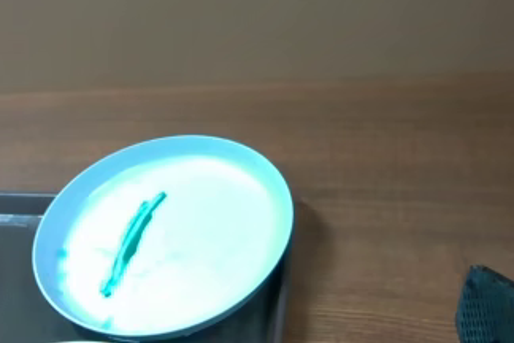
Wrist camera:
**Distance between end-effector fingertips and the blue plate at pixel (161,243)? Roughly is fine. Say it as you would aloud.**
eleven inches

